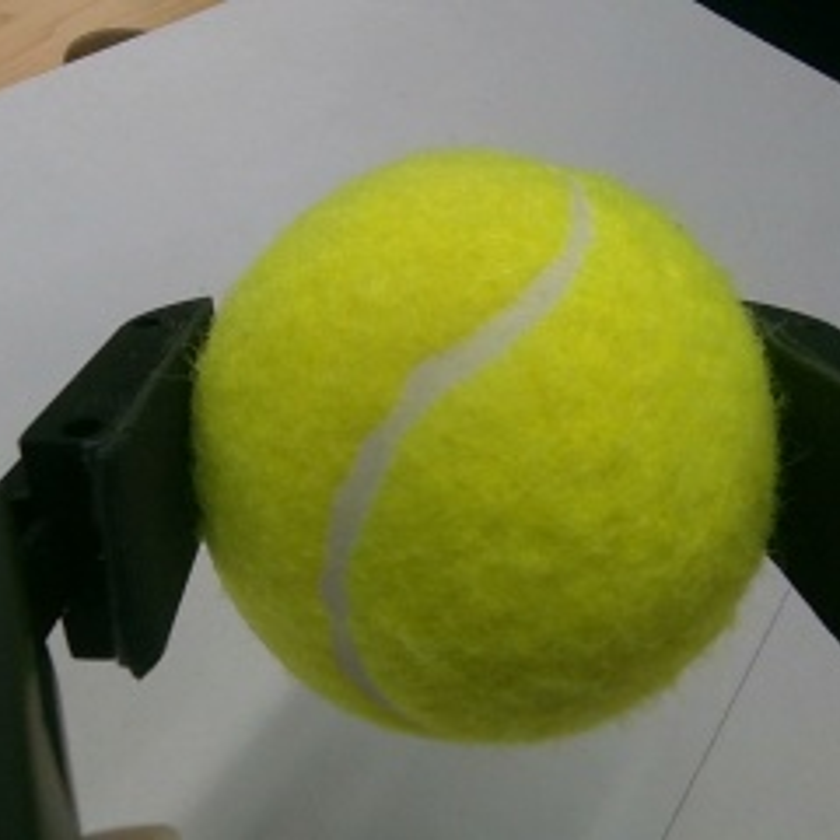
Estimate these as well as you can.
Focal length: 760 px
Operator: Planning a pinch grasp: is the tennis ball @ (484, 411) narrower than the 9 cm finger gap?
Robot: Yes
